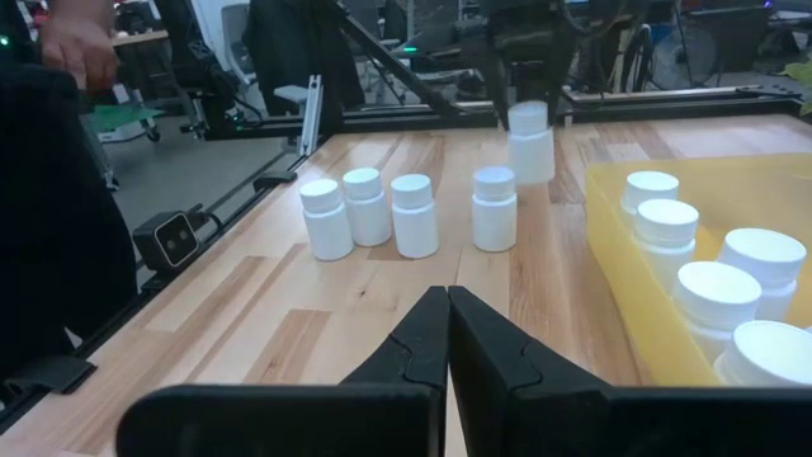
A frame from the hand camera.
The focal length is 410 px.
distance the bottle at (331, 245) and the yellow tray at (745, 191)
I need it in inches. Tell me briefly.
Measured in 3D, the distance from the bottle at (331, 245) to the yellow tray at (745, 191) is 14.5in.

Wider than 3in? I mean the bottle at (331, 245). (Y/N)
N

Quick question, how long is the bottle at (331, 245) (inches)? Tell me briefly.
The true length of the bottle at (331, 245), not its pixel size, is 3.0in.

